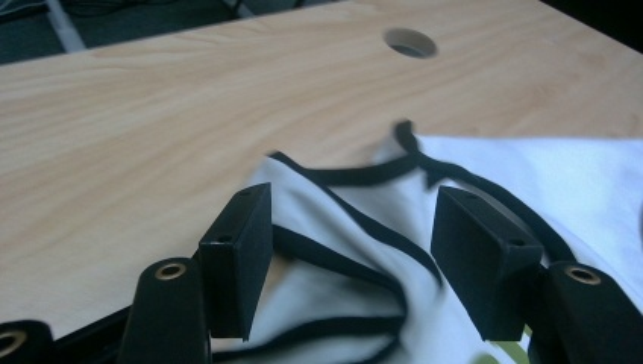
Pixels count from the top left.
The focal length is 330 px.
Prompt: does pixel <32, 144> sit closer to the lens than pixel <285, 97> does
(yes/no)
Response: yes

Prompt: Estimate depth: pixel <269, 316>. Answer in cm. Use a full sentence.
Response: The depth of pixel <269, 316> is 12.4 centimeters.

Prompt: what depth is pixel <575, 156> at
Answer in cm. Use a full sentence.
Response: From the lens, pixel <575, 156> is about 20.1 centimeters away.

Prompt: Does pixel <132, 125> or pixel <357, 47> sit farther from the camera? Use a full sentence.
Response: Between pixel <357, 47> and pixel <132, 125>, the one that lies farther from the camera is pixel <357, 47>.

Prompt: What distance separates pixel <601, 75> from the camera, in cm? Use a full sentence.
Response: The range from the camera to pixel <601, 75> is 31.1 centimeters.

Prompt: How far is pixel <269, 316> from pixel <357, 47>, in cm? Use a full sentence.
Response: From pixel <269, 316> to pixel <357, 47> it is 22.7 centimeters.

